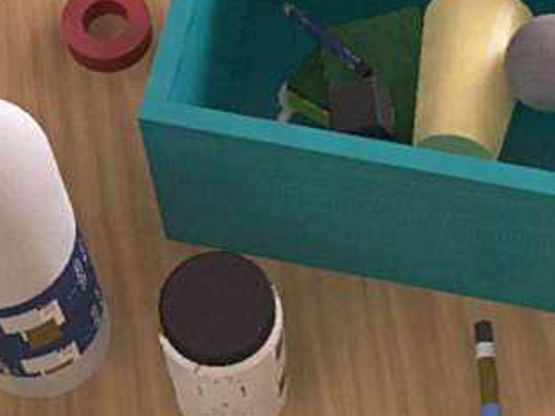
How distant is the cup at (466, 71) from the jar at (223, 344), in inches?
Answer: They're about 8.7 in apart.
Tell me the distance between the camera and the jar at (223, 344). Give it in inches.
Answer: The depth is 33.9 in.
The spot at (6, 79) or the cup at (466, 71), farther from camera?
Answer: The spot at (6, 79) is farther.
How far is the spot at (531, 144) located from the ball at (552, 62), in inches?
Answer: My estimate is 6.6 in.
